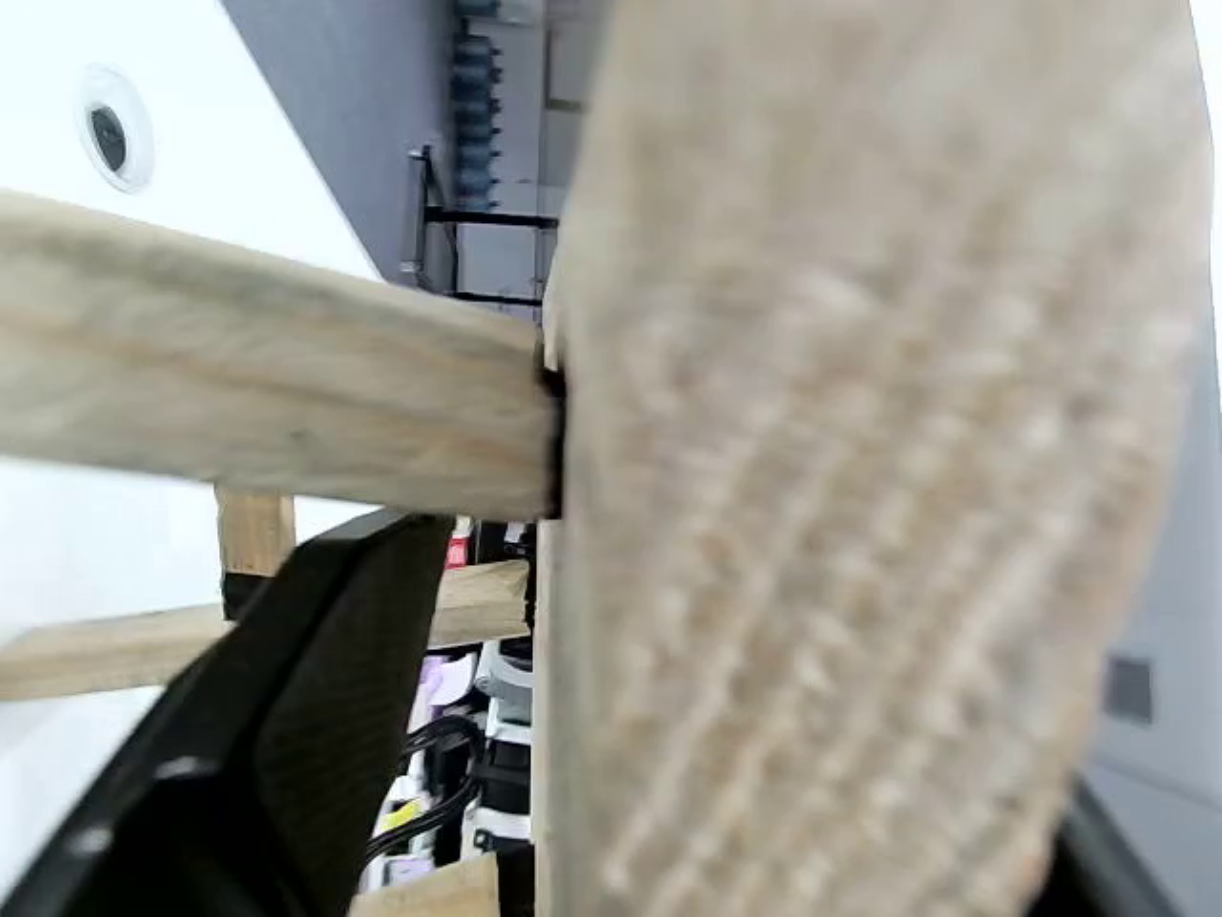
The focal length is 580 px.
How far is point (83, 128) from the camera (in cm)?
25.4
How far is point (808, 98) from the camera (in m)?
0.041
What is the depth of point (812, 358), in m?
0.044
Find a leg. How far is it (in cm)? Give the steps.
Position in the image: (268, 363)
Opposite edges: (253, 490), (284, 259)
Size in the image = √((284 − 253)² + (490 − 259)²) = 233 px
Actual size ≈ 2.0 cm
Depth = focal length × actual size ÷ size in the image = 580 × 2.0 ÷ 233 = 5.0 cm
